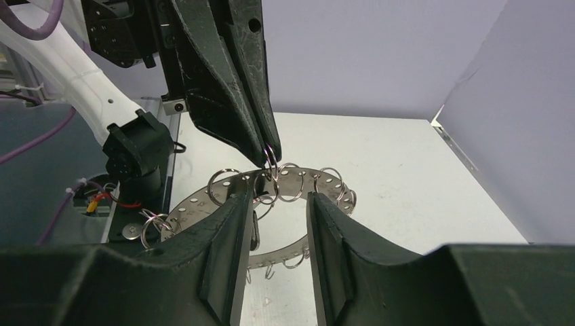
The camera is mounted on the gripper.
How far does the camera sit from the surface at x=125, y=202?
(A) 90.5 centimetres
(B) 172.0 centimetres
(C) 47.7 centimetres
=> (C) 47.7 centimetres
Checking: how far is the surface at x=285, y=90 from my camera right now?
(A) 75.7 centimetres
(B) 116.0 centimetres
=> (A) 75.7 centimetres
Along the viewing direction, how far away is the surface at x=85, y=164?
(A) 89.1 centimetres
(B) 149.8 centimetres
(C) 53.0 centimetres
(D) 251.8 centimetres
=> (C) 53.0 centimetres
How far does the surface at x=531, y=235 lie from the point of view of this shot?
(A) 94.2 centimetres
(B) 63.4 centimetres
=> (B) 63.4 centimetres
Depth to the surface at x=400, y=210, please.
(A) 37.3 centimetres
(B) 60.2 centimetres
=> (B) 60.2 centimetres
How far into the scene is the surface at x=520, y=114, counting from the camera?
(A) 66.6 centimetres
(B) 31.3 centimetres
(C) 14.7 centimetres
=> (A) 66.6 centimetres
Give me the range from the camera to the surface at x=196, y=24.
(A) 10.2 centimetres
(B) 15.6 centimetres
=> (B) 15.6 centimetres
